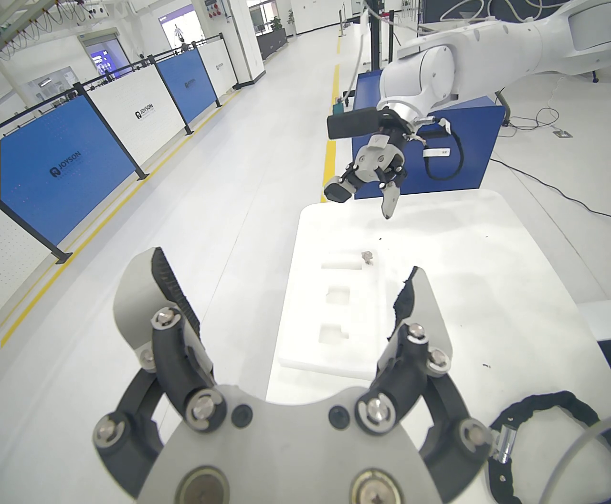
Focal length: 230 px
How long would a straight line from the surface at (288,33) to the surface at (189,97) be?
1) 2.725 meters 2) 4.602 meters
2)
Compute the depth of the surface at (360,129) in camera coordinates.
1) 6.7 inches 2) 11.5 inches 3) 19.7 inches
2)
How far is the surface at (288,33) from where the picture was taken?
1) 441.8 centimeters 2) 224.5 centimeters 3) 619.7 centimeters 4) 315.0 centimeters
3)
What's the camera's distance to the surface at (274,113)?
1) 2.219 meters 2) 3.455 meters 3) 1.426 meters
2)
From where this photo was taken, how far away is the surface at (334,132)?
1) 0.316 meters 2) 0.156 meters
1)
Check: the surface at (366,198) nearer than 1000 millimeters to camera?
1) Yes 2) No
1)
